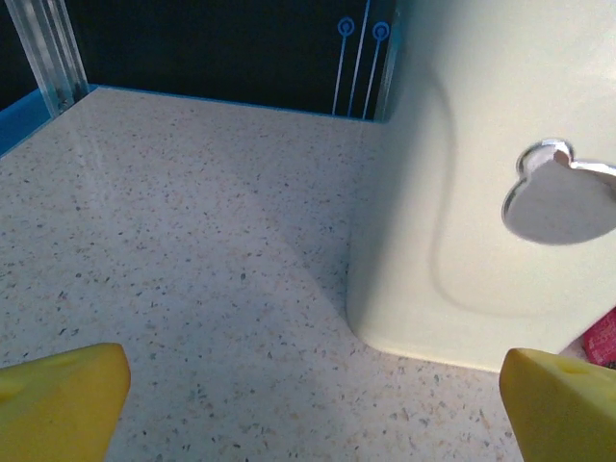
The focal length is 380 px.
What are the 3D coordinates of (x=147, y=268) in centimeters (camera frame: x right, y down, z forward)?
(-10.2, 2.4, 23.8)

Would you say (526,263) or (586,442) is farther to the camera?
(526,263)

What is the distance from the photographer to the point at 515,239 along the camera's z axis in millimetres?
138

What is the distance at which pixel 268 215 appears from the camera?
286 millimetres

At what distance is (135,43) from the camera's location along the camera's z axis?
0.431 meters

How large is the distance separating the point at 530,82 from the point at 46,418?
0.447ft

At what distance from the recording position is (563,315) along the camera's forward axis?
0.552 feet

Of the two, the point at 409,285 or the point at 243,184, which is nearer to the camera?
the point at 409,285

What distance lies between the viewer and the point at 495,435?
17.9cm

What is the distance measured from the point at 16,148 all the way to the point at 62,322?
0.686ft

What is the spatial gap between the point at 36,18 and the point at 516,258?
1.607ft

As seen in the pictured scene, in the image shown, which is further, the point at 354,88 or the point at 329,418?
the point at 354,88

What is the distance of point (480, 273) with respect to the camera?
15.3 centimetres

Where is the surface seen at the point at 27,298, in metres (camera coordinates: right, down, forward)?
(-0.161, 0.039, 0.212)

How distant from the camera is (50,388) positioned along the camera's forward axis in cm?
6.9

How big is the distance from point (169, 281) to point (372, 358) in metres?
0.129

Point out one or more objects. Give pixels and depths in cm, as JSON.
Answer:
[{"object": "cream knife block", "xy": [452, 192], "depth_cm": 13.1}]

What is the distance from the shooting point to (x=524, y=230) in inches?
5.33
